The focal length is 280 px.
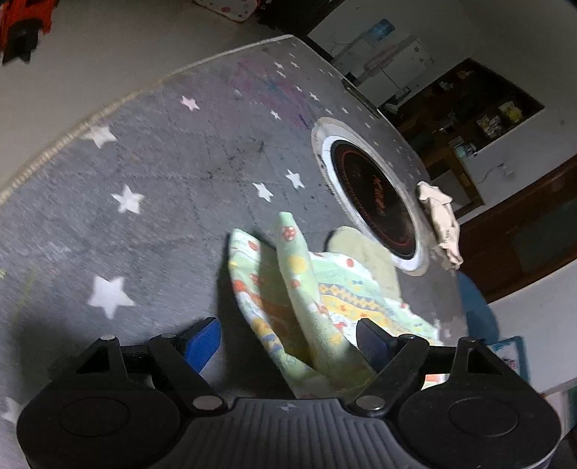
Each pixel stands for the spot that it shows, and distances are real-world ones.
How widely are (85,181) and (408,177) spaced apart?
70.2cm

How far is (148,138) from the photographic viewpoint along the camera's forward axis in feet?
0.649

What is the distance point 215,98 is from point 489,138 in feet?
11.133

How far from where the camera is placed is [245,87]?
13.57 inches

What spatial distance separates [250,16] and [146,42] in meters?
2.441

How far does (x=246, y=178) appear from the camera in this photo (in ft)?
0.827

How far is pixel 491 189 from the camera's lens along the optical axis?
2.138m

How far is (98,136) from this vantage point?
6.56 inches

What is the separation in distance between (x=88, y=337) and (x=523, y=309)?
219.9cm

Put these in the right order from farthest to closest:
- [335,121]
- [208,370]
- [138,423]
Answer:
[335,121]
[208,370]
[138,423]

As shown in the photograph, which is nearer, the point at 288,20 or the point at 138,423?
the point at 138,423

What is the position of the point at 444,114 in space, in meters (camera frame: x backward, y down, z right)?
(-3.674, -1.966, 2.473)

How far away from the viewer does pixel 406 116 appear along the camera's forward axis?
12.446 ft

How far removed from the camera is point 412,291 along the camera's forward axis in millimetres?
371

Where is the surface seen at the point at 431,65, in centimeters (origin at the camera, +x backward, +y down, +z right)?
(-340.2, -272.7, 223.2)

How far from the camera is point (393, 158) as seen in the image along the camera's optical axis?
66.5 cm

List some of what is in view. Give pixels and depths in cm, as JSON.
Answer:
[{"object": "round black induction hob", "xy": [374, 201], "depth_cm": 43.6}, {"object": "grey star-print table cover", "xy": [137, 179], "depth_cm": 17.5}, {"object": "cream cloth", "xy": [442, 224], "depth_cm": 58.9}]

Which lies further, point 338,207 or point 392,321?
point 338,207
